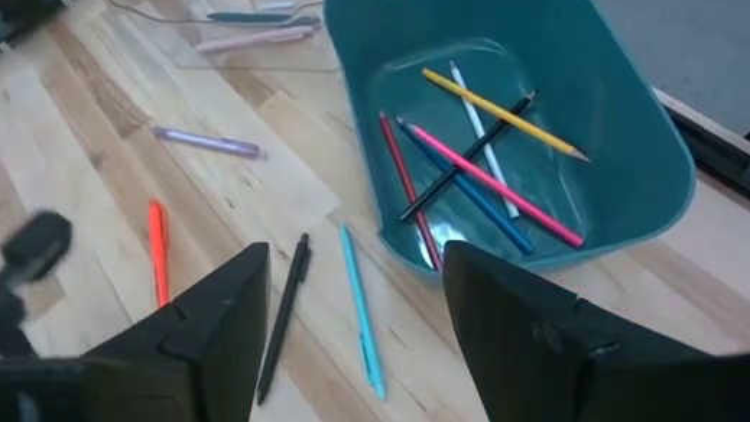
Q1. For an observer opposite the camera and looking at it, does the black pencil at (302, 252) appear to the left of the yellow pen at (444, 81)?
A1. no

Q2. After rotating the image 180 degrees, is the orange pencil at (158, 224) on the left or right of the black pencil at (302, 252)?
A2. right

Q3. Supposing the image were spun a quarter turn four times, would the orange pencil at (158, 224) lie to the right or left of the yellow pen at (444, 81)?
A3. left

